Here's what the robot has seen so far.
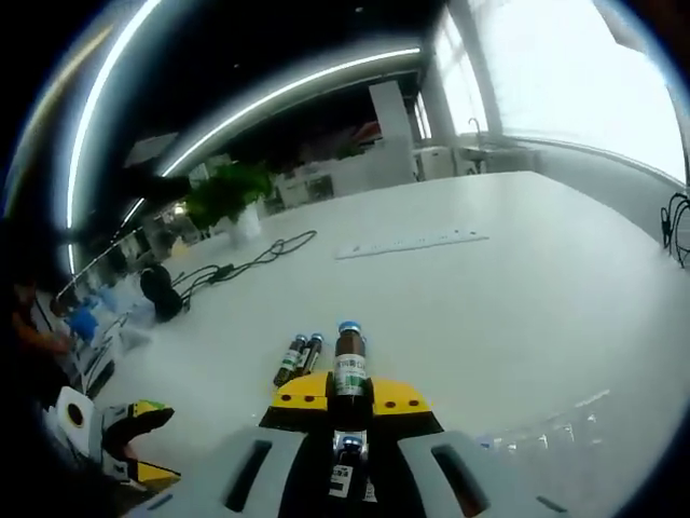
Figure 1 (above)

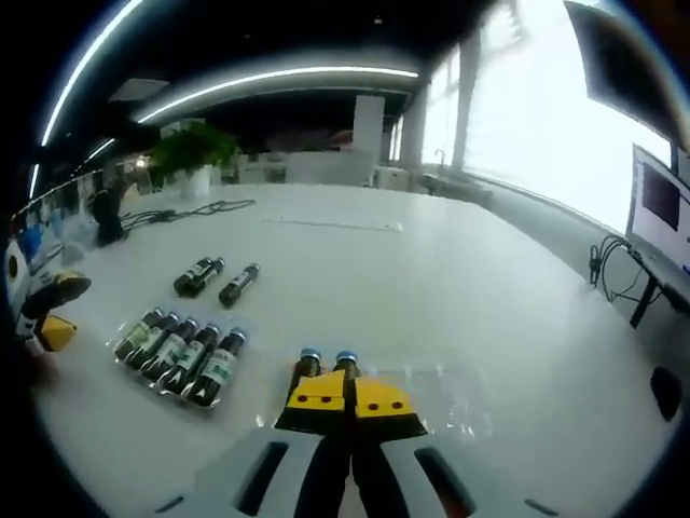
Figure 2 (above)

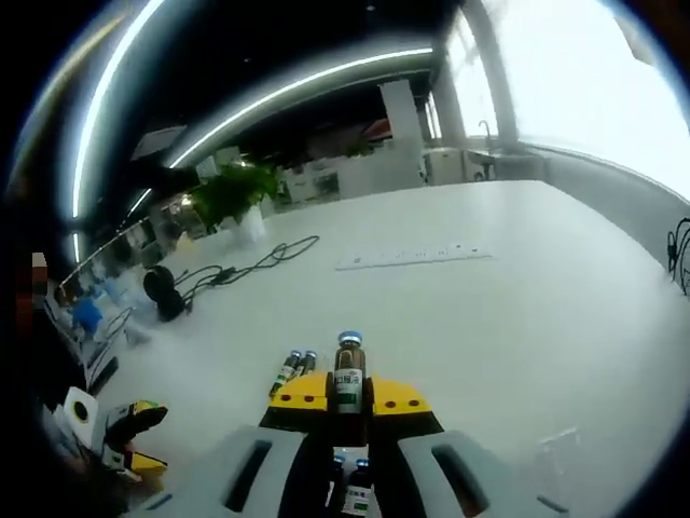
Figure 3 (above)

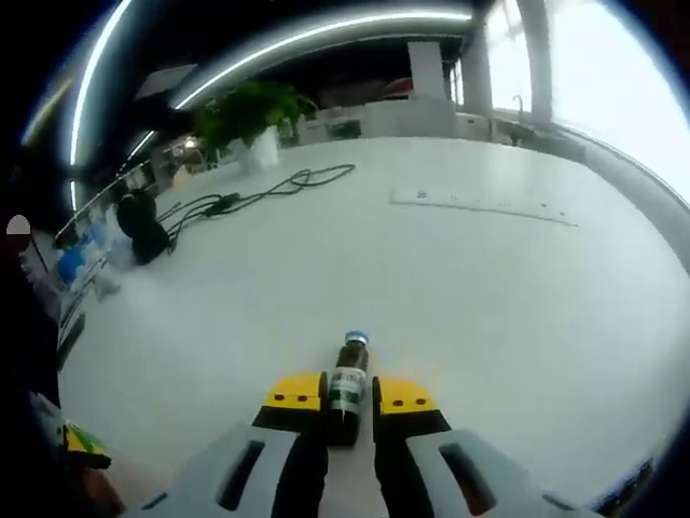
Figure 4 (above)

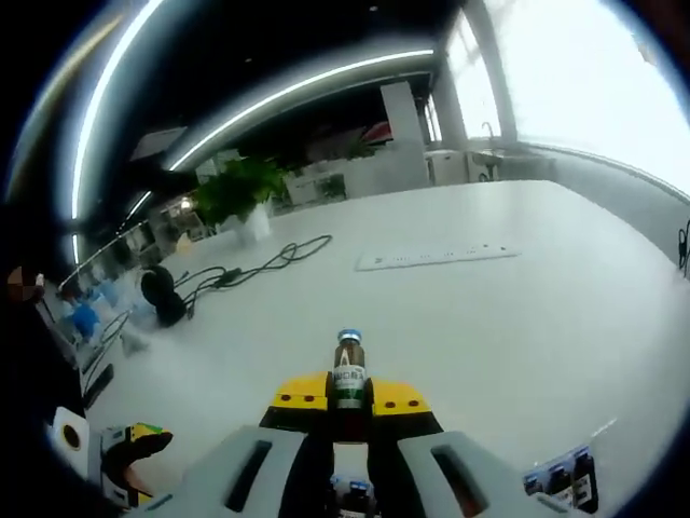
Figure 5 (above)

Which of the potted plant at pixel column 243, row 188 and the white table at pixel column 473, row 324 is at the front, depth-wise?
white table
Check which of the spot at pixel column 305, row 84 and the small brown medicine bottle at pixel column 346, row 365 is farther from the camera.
spot at pixel column 305, row 84
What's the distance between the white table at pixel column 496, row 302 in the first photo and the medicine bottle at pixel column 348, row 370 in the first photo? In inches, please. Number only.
8.3
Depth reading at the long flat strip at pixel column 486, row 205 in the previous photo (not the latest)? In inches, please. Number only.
10.7
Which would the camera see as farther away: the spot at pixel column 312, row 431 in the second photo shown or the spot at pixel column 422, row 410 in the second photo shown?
spot at pixel column 422, row 410 in the second photo shown
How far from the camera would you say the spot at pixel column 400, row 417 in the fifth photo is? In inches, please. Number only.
2.6
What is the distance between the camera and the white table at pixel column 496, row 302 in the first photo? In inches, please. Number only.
9.1
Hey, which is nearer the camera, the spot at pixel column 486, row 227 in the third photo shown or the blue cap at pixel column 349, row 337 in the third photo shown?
blue cap at pixel column 349, row 337 in the third photo shown
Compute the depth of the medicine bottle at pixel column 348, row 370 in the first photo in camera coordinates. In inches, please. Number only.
4.1
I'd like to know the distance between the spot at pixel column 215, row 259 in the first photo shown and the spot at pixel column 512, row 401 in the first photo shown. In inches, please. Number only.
34.8
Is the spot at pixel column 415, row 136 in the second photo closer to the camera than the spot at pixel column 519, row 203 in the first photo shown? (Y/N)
N
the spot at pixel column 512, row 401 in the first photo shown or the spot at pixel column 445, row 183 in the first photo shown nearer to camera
spot at pixel column 512, row 401 in the first photo shown
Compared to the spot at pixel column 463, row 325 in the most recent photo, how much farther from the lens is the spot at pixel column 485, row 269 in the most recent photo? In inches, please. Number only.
3.0
